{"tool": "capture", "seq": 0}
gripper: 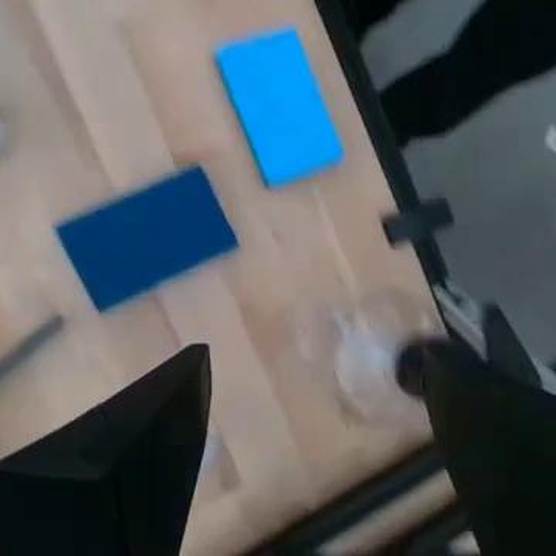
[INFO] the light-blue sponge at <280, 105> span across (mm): 66
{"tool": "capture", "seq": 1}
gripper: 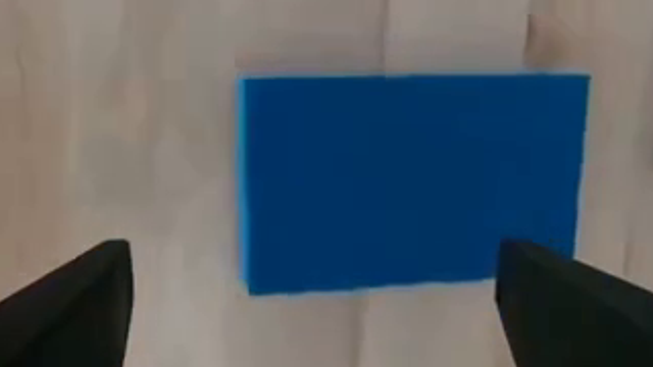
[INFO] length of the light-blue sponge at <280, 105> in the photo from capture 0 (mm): 109
